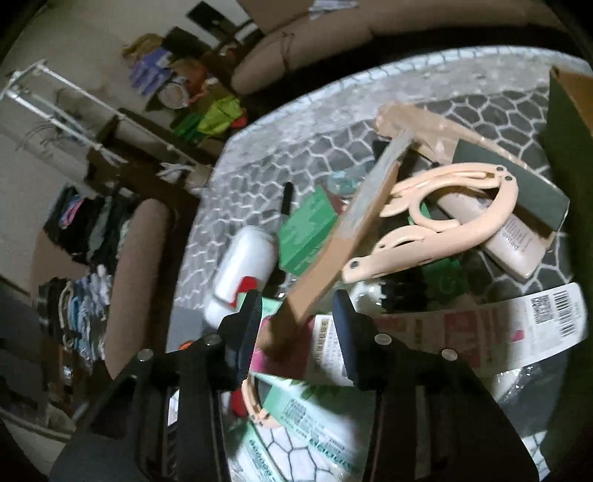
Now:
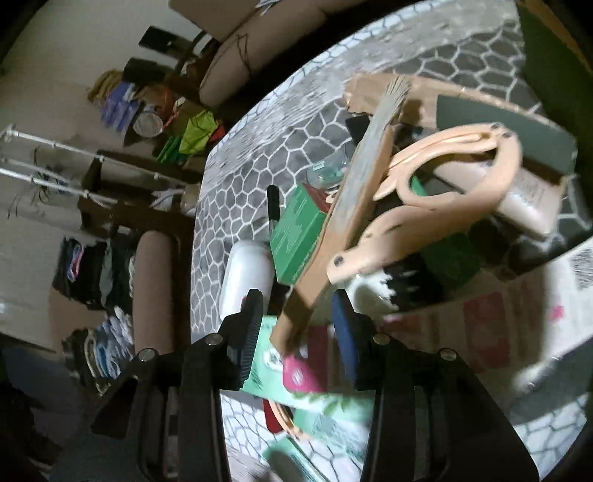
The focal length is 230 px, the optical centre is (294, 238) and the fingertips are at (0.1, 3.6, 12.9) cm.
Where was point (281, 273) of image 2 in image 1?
[284, 263]
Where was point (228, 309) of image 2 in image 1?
[222, 290]
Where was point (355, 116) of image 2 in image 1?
[381, 140]
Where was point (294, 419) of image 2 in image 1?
[264, 402]
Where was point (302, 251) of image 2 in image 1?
[310, 247]
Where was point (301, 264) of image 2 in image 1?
[305, 258]
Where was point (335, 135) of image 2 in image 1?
[358, 151]
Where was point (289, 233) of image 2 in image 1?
[300, 228]
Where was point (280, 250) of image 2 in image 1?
[289, 242]
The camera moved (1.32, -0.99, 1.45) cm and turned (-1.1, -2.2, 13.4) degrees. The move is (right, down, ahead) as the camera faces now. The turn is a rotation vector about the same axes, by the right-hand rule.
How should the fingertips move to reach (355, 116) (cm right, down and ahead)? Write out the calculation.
Same point in image 1: (381, 140)
Lens distortion: significant, but it mostly cancels in the depth
Without the rotation = (381, 140) rotated by (1.1, 2.2, -13.4) degrees = (366, 114)
Parallax in x = 366 - 355 = 11 px
Pixels from centre = 366 - 294 = 72 px
Depth = (focal length * move right - pixels from centre * move ahead) / parallax = (230 * 1.32 - 72 * 1.45) / 11 = (303.6 - 104.4) / 11 = 199.2 / 11 = 18.1 cm
Right of the camera: about 5.6 cm
Down from the camera: about -11.0 cm
From the fingertips = (right, down, depth) - fingertips = (5.6, -11.0, 18.1) - (0.1, 3.6, 12.9) = (5.5, -14.6, 5.2) cm
Between the fingers? no
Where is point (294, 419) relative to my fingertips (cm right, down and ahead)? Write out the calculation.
Same point in image 1: (264, 402)
Lens distortion: too large to triangulate
Depth: about 13.8 cm
Right of the camera: about 0.0 cm
Down from the camera: about 14.0 cm
From the fingertips = (right, down, depth) - fingertips = (0.0, 14.0, 13.8) - (0.1, 3.6, 12.9) = (-0.1, 10.4, 0.9) cm
Between the fingers? no
